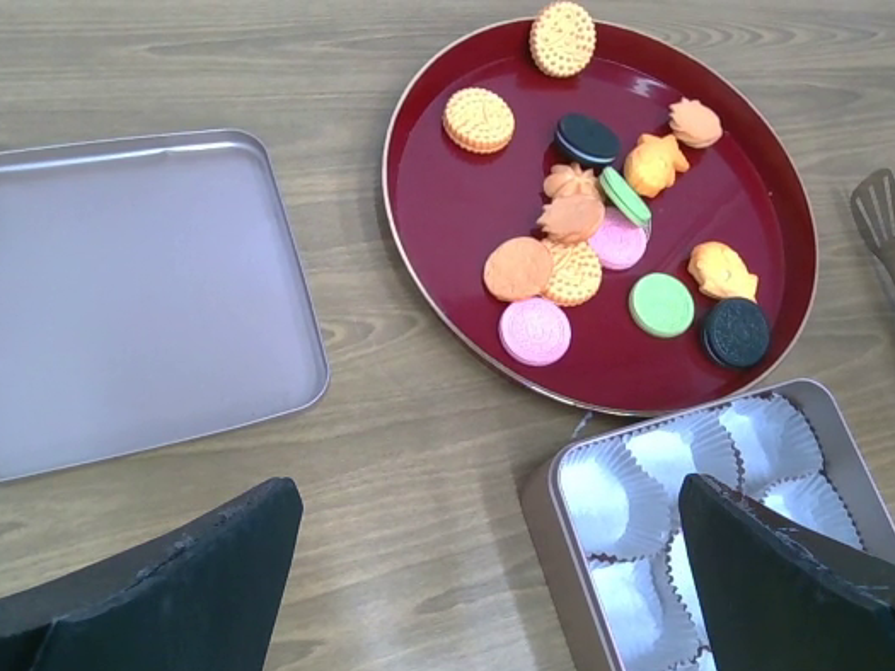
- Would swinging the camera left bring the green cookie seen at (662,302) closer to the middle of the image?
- no
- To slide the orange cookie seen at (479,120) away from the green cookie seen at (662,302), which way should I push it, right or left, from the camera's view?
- left
